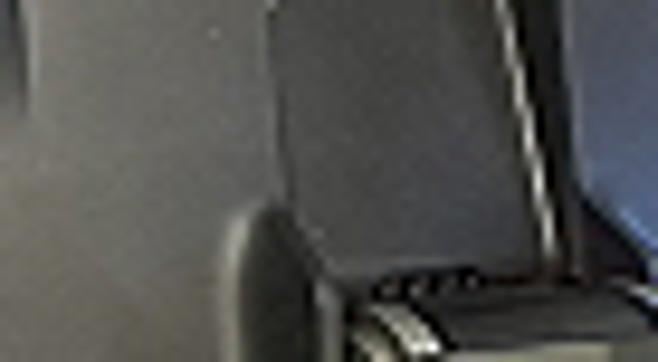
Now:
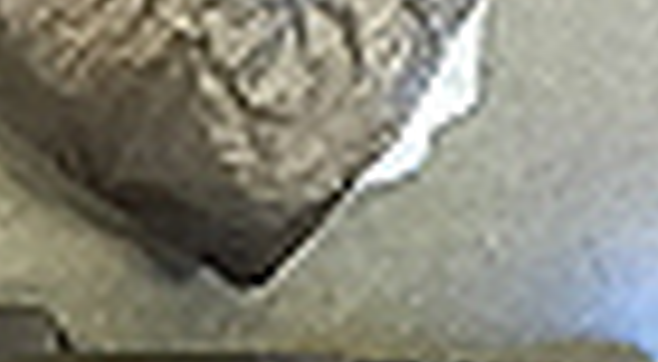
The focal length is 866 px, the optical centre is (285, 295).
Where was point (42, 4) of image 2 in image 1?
out of view
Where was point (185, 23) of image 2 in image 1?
out of view
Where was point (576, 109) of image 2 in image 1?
out of view
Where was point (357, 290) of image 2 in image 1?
out of view
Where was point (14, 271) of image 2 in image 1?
out of view
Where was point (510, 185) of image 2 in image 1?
out of view
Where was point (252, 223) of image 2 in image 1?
out of view
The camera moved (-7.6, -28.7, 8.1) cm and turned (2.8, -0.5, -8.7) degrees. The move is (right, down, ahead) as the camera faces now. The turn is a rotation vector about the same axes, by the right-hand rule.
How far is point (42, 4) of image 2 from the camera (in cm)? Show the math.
In image 1: out of view, so can't triangulate
Estimated depth ≈ 39.4 cm
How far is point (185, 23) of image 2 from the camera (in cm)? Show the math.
In image 1: out of view, so can't triangulate
Estimated depth ≈ 40.9 cm
